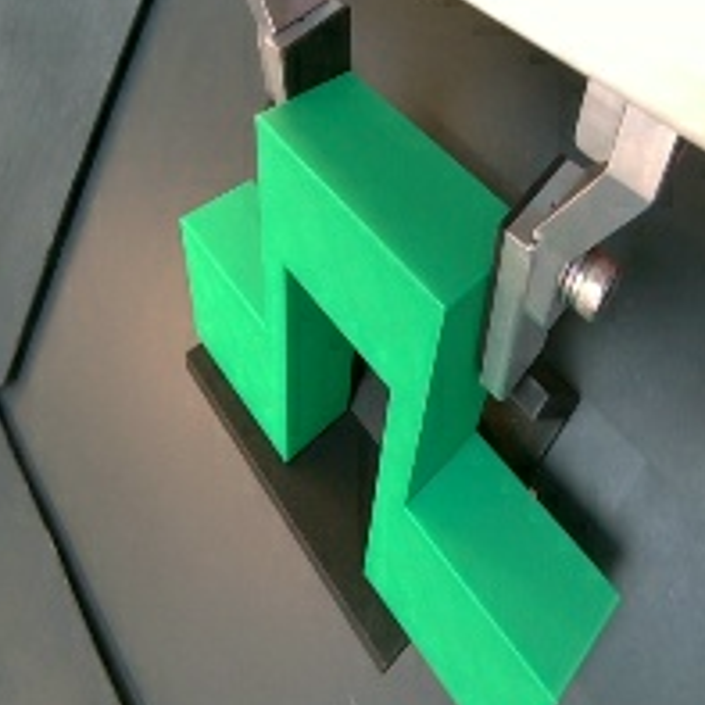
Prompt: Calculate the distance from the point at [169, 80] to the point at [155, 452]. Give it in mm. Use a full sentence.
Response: The 3D distance between the point at [169, 80] and the point at [155, 452] comes to 144 mm.

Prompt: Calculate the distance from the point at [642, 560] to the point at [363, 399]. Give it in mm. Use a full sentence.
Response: The 3D distance between the point at [642, 560] and the point at [363, 399] comes to 104 mm.

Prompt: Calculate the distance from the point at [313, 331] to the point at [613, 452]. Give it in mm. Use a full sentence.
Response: The 3D distance between the point at [313, 331] and the point at [613, 452] comes to 100 mm.

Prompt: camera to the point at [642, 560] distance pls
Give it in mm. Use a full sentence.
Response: From the viewpoint of this photo, the point at [642, 560] is 167 mm away.

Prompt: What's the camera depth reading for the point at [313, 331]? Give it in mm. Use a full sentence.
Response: The point at [313, 331] has a depth from the camera of 181 mm.

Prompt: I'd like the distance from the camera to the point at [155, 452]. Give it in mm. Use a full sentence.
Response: The point at [155, 452] lies at roughly 287 mm from the camera.

